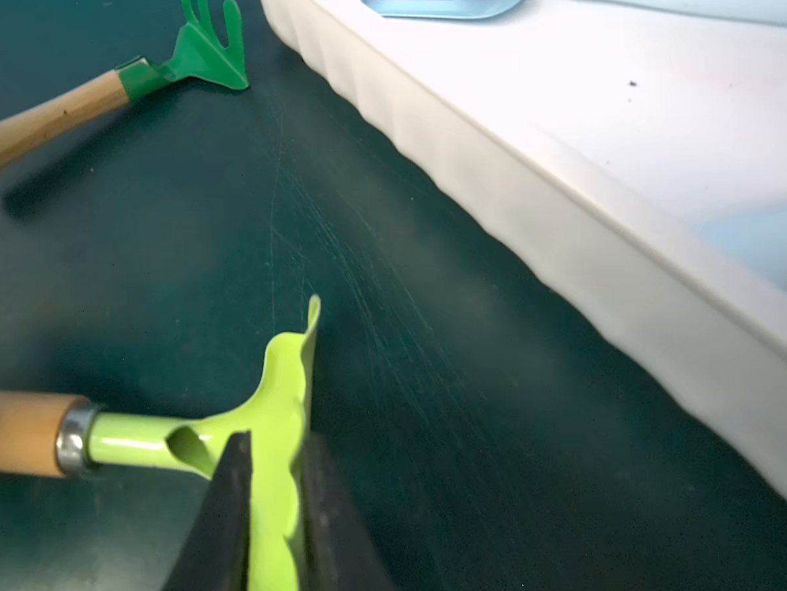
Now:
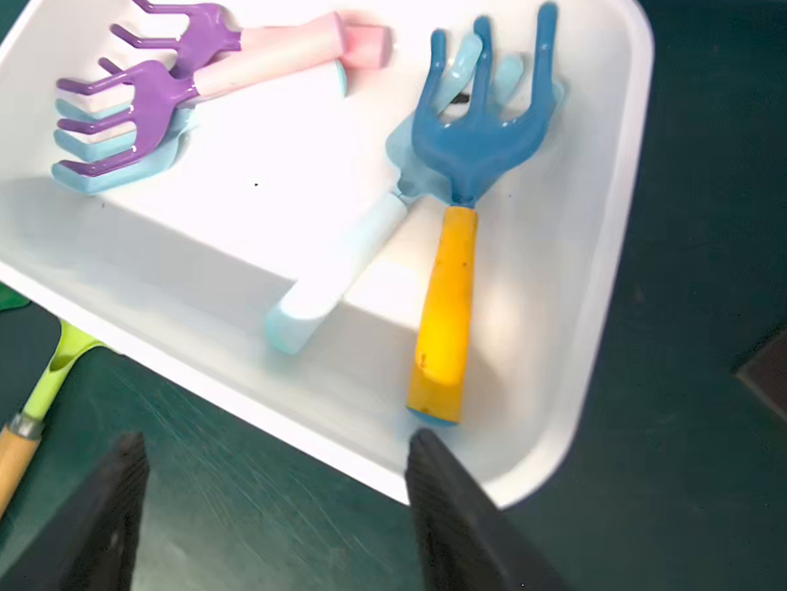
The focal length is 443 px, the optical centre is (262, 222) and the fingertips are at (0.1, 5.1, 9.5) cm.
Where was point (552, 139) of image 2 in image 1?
out of view
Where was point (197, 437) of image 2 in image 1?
[413, 361]
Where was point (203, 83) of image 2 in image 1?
out of view
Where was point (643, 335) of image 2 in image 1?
out of view
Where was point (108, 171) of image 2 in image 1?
out of view
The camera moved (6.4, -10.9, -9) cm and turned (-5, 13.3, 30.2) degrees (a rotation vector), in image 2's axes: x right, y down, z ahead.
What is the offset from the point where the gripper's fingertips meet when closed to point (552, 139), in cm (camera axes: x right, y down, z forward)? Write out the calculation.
Match in image 1: out of view, so can't triangulate
Depth by eye ≈ 26.2 cm
Right of the camera ≈ 17.1 cm
Down from the camera ≈ -4.6 cm
Offset = (right, down, depth) - fingertips = (17.1, -4.6, 26.2) - (0.1, 5.1, 9.5) = (17.0, -9.7, 16.7) cm
Between the fingers? no
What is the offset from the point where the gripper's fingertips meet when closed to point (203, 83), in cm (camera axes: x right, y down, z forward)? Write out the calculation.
Match in image 1: out of view, so can't triangulate
Depth by eye ≈ 30.2 cm
Right of the camera ≈ -4.1 cm
Down from the camera ≈ -8.8 cm
Offset = (right, down, depth) - fingertips = (-4.1, -8.8, 30.2) - (0.1, 5.1, 9.5) = (-4.2, -13.9, 20.7) cm
Between the fingers? no
